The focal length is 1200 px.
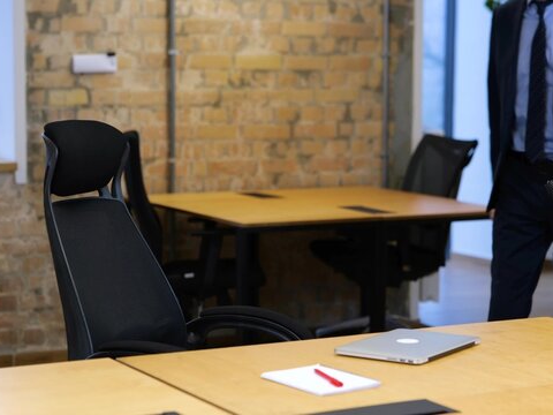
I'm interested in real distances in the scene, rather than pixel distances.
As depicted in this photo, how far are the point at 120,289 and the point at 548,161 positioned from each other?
5.44 ft

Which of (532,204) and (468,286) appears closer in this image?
(532,204)

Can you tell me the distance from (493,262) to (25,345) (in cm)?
256

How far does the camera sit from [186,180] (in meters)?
6.19

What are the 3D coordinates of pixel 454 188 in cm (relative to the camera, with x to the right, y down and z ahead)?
(90, -10, 606)

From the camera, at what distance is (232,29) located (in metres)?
6.21

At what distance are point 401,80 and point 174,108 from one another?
1.35m

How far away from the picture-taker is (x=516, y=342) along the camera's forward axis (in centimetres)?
280

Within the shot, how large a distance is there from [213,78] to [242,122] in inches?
11.1

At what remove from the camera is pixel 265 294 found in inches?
255

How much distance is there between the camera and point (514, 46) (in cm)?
427

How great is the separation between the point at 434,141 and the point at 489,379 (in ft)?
12.5

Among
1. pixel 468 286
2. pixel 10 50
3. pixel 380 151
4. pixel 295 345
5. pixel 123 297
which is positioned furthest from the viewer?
pixel 468 286

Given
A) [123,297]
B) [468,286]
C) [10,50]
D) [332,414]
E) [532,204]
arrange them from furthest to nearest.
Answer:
[468,286] > [10,50] > [532,204] > [123,297] > [332,414]

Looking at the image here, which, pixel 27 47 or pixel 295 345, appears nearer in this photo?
pixel 295 345

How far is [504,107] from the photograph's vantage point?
4.30 m

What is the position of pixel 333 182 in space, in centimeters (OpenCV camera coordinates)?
(31, -14, 661)

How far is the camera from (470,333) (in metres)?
2.90

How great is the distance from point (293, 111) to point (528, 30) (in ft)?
7.61

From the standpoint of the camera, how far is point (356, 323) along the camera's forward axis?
6.00 m

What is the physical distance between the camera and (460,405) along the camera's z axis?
2.25 meters

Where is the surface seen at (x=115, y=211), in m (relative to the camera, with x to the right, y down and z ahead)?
(-0.47, 0.01, 3.48)

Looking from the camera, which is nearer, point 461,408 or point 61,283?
point 461,408
